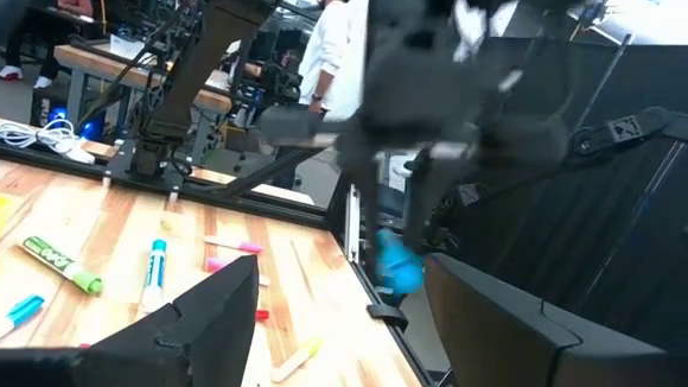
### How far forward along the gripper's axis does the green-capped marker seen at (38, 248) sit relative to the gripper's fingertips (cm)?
27 cm

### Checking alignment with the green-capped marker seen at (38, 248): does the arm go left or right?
left

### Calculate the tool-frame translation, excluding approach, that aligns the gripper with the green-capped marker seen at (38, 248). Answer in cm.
left by 31 cm / down by 13 cm

